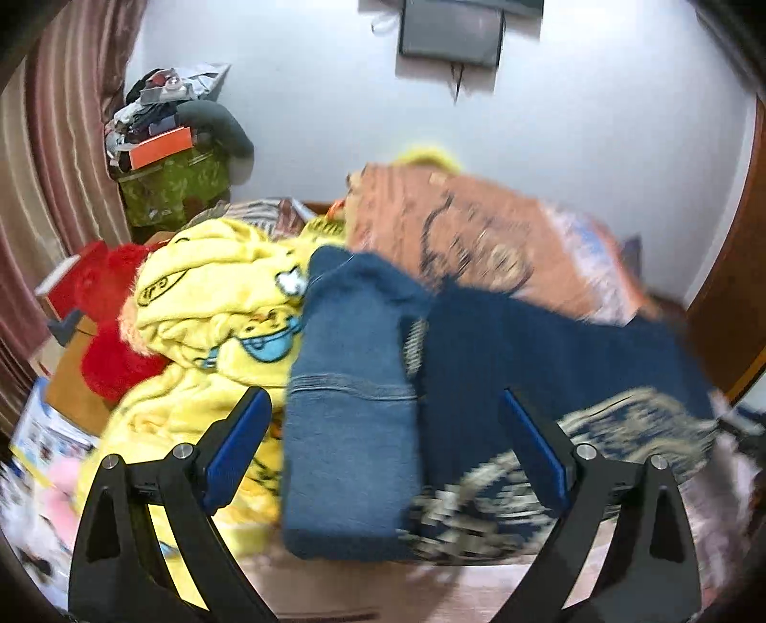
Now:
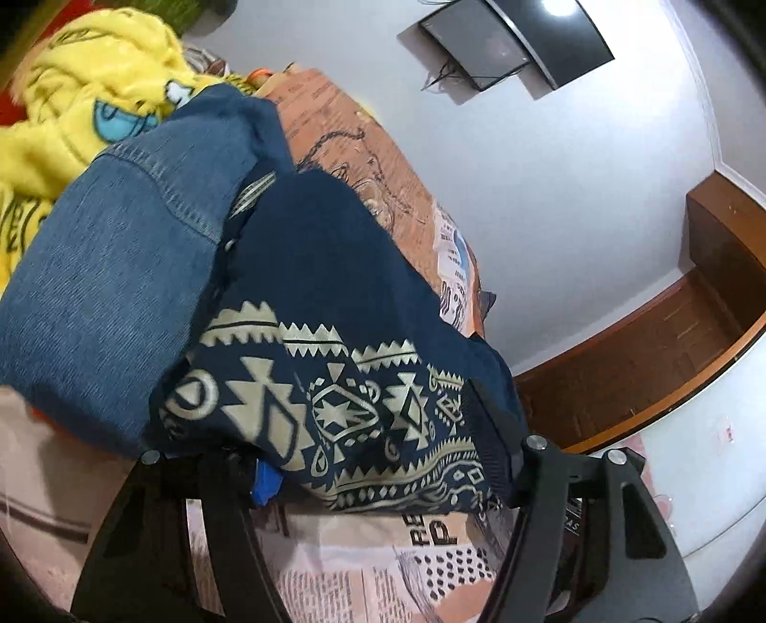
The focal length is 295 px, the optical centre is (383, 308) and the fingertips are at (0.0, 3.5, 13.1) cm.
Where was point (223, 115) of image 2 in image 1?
[346, 289]
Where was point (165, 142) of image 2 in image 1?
[329, 350]
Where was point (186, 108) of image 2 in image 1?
[312, 298]
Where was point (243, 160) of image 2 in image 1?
[390, 318]
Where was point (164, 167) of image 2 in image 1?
[344, 375]
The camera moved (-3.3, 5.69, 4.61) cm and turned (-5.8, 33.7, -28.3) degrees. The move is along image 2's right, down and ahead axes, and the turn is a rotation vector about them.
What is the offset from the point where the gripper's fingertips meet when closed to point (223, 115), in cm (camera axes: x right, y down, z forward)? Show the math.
Same point in image 1: (346, 289)
Lens distortion: too large to triangulate
Depth by eye ≈ 16.3 cm
Right of the camera ≈ -12.2 cm
Down from the camera ≈ -14.7 cm
Offset = (right, down, depth) - fingertips = (-12.2, -14.7, 16.3) - (0.0, 3.5, 13.1) = (-12.2, -18.2, 3.2) cm
Would the fingertips close on that exact spot? no
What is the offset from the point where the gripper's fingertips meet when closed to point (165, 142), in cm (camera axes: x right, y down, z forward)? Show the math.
Same point in image 1: (329, 350)
Lens distortion: too large to triangulate
Depth by eye ≈ 11.4 cm
Right of the camera ≈ -12.7 cm
Down from the camera ≈ -9.6 cm
Offset = (right, down, depth) - fingertips = (-12.7, -9.6, 11.4) - (0.0, 3.5, 13.1) = (-12.7, -13.1, -1.7) cm
Would the fingertips close on that exact spot? no
